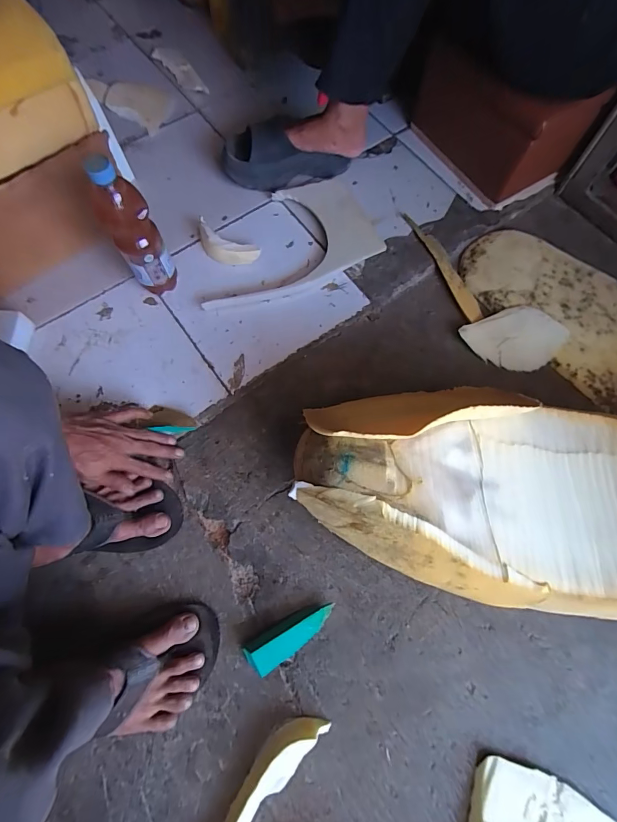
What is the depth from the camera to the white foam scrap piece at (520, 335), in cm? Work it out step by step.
Edges: (477, 356), (561, 324)
True span parallel to the image plane: about 15.7 cm
Apparent span = sqrt((561 - 477)^2 + (356 - 324)^2) = 90 px
Focal length: about 400 px
Distance = focal length * true span / apparent span = 400 * 15.7 / 90 = 69.8 cm
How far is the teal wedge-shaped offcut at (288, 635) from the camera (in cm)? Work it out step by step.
Edges: (249, 664), (333, 604)
True span parallel to the image plane: about 13.7 cm
Apparent span = sqrt((333 - 249)^2 + (664 - 604)^2) = 103 px
Distance = focal length * true span / apparent span = 400 * 13.7 / 103 = 53.2 cm
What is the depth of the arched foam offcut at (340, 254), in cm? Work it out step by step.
Edges: (200, 306), (366, 214)
True span parallel to the image plane: about 34.8 cm
Apparent span = sqrt((366 - 200)^2 + (306 - 214)^2) = 190 px
Distance = focal length * true span / apparent span = 400 * 34.8 / 190 = 73.3 cm
